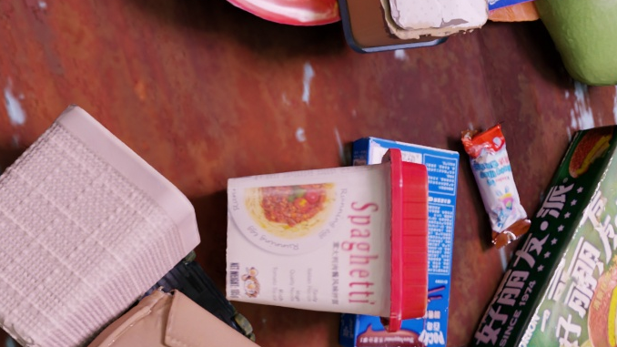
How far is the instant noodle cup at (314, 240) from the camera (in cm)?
55.0
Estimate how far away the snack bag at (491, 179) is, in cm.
69.5
